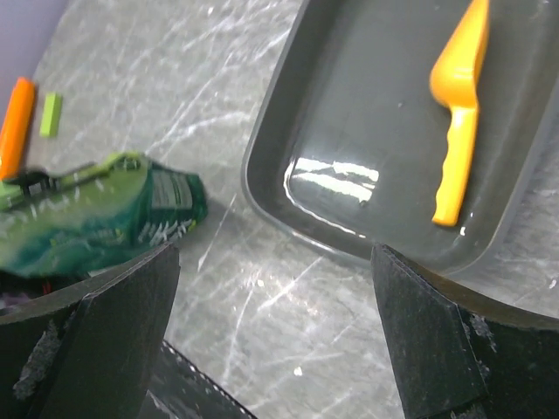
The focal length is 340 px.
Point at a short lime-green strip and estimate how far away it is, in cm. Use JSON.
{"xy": [51, 113], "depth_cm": 57.9}
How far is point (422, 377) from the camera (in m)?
0.092
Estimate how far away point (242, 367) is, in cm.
40.3
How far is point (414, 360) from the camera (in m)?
0.098
